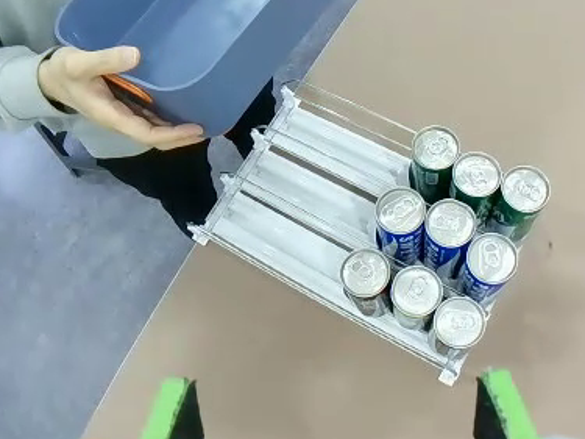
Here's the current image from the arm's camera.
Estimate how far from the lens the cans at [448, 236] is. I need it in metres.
0.540 metres
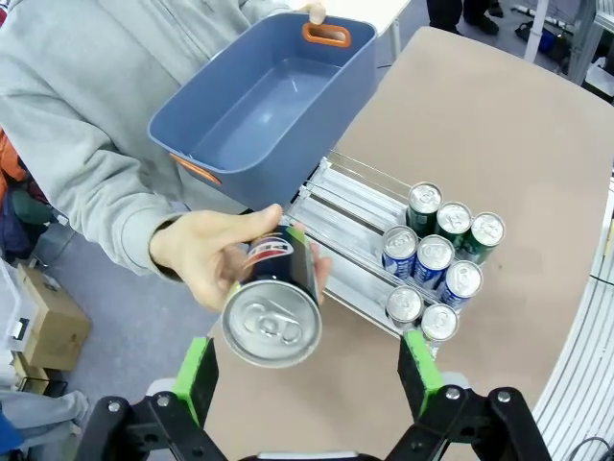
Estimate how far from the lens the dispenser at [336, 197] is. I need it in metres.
0.679 metres
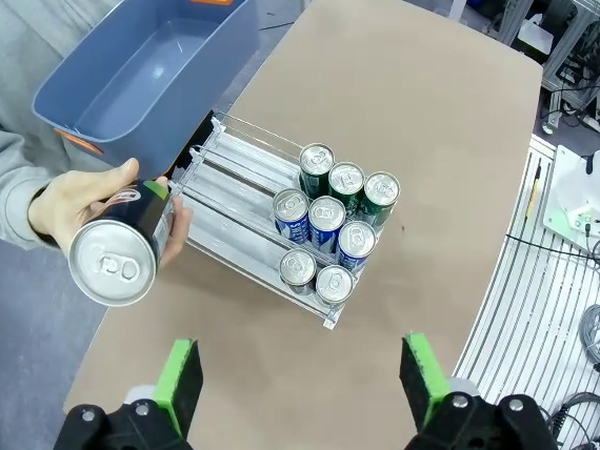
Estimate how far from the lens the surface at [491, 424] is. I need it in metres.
0.089 metres
